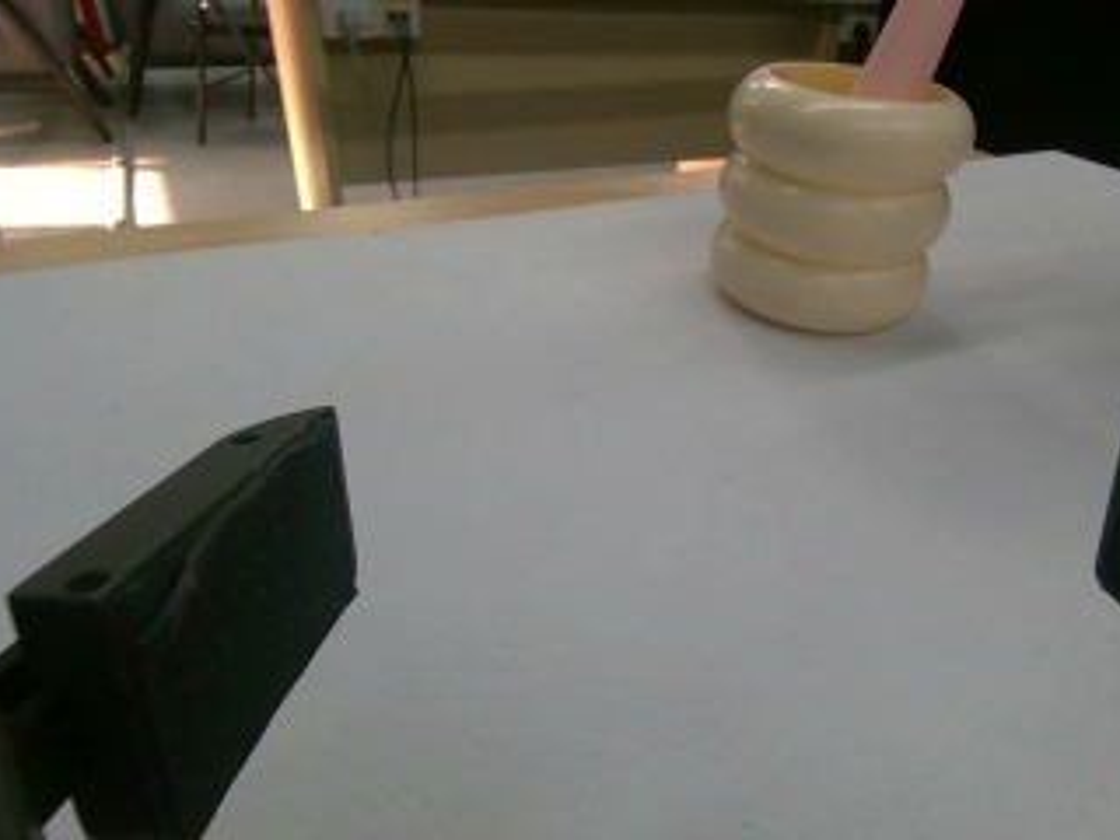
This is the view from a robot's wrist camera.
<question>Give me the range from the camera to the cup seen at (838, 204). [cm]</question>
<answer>30.6</answer>
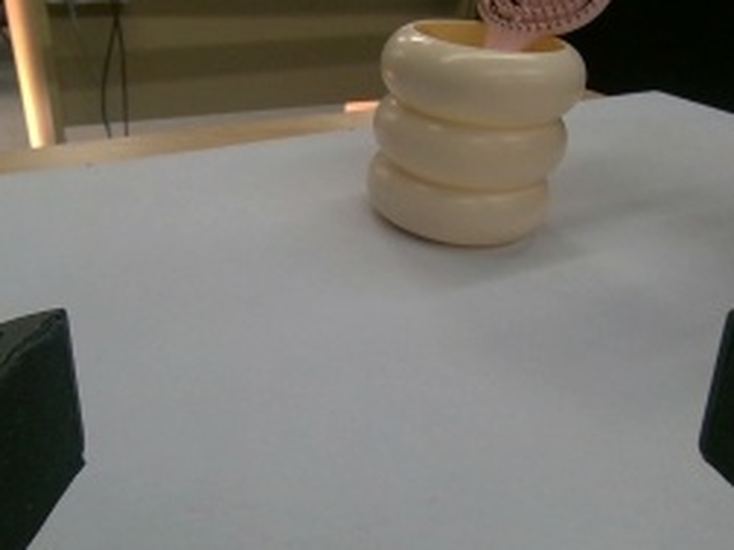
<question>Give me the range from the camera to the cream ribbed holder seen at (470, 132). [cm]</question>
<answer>30.4</answer>
